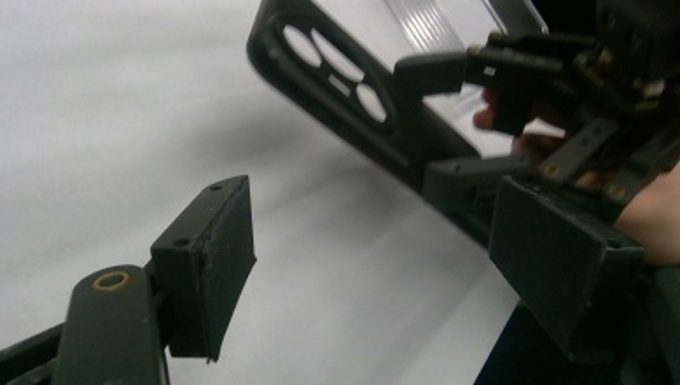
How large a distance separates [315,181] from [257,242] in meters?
0.055

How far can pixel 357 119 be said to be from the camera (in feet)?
0.485

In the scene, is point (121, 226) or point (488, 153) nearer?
point (121, 226)

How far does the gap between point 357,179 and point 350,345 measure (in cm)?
10.2

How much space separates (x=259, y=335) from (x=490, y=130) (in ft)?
0.564

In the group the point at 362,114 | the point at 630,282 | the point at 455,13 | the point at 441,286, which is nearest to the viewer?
the point at 630,282

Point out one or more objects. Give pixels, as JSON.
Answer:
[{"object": "case", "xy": [340, 84]}]

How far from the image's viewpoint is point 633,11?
6.16 inches

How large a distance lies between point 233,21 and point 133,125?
0.102 metres

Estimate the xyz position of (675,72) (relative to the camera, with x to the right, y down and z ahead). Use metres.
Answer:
(0.134, -0.048, 0.154)

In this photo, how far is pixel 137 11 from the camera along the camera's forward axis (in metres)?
0.202

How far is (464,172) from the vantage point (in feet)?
0.490

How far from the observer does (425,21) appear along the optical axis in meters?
0.380

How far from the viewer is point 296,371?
178 mm

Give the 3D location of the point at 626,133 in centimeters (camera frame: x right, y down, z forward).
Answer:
(12.2, -2.5, 16.3)

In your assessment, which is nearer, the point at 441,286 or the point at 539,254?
the point at 539,254

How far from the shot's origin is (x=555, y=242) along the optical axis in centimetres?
8.2

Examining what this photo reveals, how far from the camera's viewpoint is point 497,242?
4.24 inches
